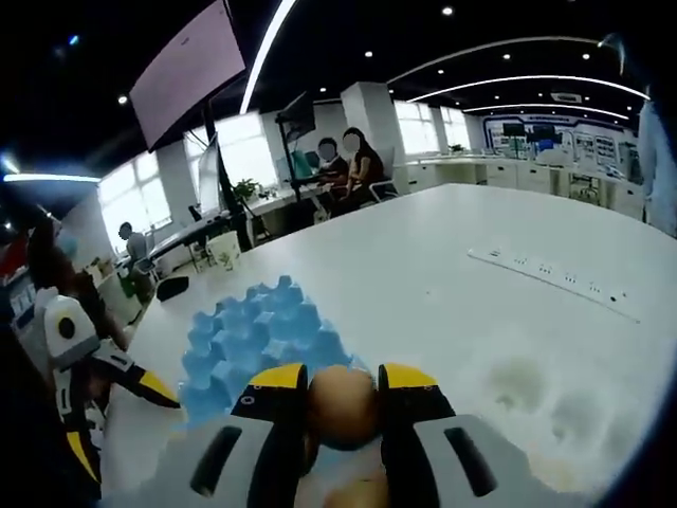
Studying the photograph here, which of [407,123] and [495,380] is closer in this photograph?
[495,380]

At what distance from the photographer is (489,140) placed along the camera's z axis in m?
5.130

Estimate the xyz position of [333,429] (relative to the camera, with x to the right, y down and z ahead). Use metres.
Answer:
(-0.003, 0.070, 0.074)

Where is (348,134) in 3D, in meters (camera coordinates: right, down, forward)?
(0.064, -1.217, 1.884)

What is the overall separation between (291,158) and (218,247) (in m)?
1.485

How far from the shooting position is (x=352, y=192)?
2.079m

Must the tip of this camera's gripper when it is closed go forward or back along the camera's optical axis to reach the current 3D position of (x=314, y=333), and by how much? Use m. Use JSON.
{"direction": "forward", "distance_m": 0.048}

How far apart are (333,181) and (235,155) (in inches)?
109.15

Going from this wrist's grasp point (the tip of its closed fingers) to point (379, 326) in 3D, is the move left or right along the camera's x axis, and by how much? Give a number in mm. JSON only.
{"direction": "right", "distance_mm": 25}

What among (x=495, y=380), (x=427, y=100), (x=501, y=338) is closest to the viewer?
(x=495, y=380)

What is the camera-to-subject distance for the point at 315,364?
149 millimetres

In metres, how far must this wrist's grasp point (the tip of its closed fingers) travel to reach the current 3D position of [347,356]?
0.027

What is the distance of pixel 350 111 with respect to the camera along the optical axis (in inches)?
145.68

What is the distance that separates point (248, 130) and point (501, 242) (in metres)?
4.790

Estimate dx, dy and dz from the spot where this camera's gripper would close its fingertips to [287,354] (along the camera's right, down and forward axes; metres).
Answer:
(-0.052, 0.013, 0.025)

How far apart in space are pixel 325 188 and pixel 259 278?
1909 mm

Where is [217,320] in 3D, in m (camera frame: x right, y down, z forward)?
(-0.140, 0.065, 0.218)

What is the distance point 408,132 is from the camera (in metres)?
4.765

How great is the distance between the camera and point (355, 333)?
0.686ft

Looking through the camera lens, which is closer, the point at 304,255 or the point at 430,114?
the point at 304,255

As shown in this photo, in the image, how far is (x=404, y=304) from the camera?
0.772 ft

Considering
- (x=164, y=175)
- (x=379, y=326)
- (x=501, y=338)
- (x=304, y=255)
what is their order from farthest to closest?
(x=164, y=175), (x=304, y=255), (x=379, y=326), (x=501, y=338)

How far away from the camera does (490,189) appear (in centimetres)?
69.1

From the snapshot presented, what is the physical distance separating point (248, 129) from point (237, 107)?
560mm

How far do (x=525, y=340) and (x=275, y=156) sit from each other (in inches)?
189.27

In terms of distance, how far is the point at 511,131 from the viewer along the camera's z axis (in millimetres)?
3362

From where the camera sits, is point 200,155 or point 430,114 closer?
point 200,155
